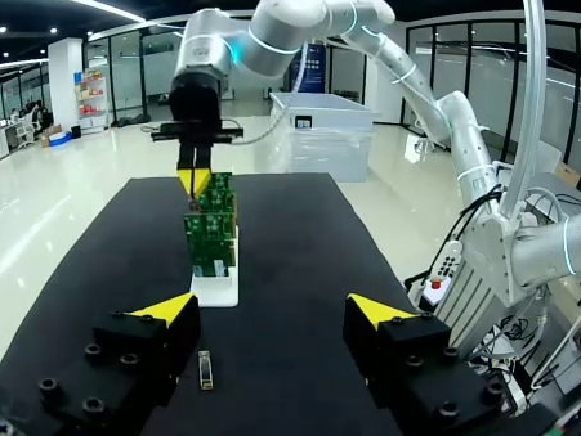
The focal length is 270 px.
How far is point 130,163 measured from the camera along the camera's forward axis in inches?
122.15

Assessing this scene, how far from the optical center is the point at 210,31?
370 mm

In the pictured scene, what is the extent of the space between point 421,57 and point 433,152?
2.130 meters

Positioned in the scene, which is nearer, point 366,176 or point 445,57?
point 366,176

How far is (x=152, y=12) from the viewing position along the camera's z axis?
371.1cm

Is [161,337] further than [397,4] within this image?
No

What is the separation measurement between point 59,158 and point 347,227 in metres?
4.969

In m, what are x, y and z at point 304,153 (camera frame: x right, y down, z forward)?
(0.137, -0.613, 2.538)

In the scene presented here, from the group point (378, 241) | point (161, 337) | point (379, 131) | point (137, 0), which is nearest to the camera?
point (161, 337)

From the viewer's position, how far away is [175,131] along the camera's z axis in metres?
0.364

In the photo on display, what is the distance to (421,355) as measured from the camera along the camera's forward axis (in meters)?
0.067

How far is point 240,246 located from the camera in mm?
550

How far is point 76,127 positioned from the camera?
14.017 ft

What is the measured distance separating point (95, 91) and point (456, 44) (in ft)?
24.033

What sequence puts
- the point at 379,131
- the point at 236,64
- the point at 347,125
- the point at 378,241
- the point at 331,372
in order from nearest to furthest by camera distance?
the point at 331,372
the point at 236,64
the point at 378,241
the point at 347,125
the point at 379,131

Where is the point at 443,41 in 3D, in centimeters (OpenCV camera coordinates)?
(293.0, -320.9, 366.5)

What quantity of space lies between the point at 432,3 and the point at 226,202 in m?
5.214

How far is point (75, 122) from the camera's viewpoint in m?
4.358

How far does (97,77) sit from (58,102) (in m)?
1.069

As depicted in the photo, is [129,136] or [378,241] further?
[129,136]

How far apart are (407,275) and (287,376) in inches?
60.42

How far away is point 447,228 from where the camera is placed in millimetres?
2135

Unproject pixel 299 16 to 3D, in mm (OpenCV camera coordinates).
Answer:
(18, -321, 345)
